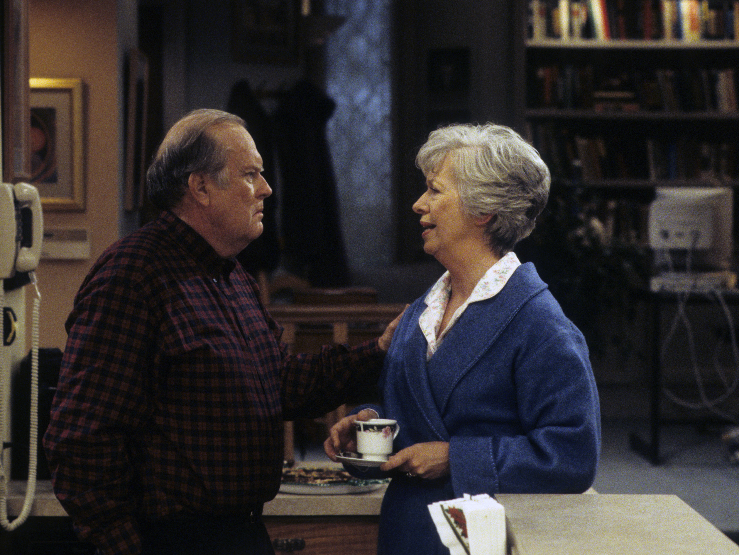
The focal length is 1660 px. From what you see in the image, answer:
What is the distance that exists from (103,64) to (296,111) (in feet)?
9.18

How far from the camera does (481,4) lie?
37.6 ft

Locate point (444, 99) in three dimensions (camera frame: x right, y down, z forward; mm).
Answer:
(513, -1218, 11396)

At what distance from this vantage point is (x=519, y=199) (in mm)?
3106

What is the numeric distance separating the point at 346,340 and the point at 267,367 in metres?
1.96

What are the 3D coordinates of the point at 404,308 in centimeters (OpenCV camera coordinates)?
(11, 10, 540)

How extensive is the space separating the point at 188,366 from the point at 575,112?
8.76m

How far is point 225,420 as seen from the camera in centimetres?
303

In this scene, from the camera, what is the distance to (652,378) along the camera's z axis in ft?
31.2

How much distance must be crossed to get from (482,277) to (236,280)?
588 millimetres

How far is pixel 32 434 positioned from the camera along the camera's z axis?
4204 millimetres

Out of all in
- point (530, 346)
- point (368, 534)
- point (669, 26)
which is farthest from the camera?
point (669, 26)

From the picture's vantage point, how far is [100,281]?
295cm

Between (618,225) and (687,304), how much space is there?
1.07m

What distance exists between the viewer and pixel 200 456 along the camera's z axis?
9.78ft

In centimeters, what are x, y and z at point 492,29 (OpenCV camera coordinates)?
(85, -172, 1154)

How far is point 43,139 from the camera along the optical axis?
741 centimetres

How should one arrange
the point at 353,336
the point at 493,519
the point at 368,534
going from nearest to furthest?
the point at 493,519 → the point at 368,534 → the point at 353,336

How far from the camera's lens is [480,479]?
2844 mm

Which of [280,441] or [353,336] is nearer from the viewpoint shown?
[280,441]

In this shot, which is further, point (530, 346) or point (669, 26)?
point (669, 26)

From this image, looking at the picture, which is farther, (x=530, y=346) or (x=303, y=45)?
(x=303, y=45)

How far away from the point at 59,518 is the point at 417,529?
144cm
